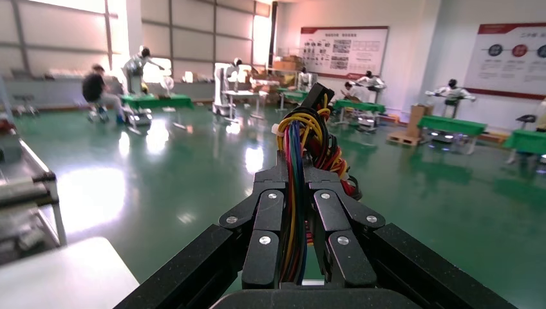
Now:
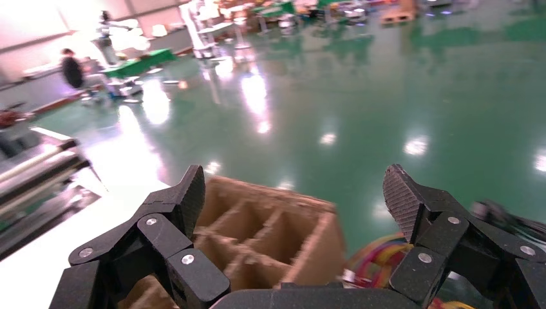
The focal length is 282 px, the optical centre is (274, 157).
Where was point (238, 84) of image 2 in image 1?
[240, 148]
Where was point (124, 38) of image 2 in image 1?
[154, 75]
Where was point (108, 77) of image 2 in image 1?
[123, 103]
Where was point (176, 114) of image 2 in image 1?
[172, 158]
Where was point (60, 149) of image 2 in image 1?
[31, 181]
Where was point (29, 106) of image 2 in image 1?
[35, 101]
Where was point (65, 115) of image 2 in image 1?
[67, 122]
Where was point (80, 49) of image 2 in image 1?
[111, 69]
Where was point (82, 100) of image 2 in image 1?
[90, 113]
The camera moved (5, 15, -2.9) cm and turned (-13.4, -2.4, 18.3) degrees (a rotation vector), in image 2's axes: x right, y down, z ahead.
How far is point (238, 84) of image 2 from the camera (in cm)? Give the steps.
Same point in image 1: (240, 148)
Lens distortion: small
Without the rotation = (240, 148) rotated by (13.4, 2.4, -18.3) degrees = (239, 91)
Parallax in y = 91 - 84 = 7 px, too small to triangulate
Estimated depth ≈ 427.1 cm
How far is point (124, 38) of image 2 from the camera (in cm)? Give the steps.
Same point in image 1: (154, 75)
Lens distortion: small
Without the rotation = (154, 75) rotated by (13.4, 2.4, -18.3) degrees = (127, 45)
Parallax in y = 45 - 38 = 7 px, too small to triangulate
Estimated depth ≈ 525.1 cm
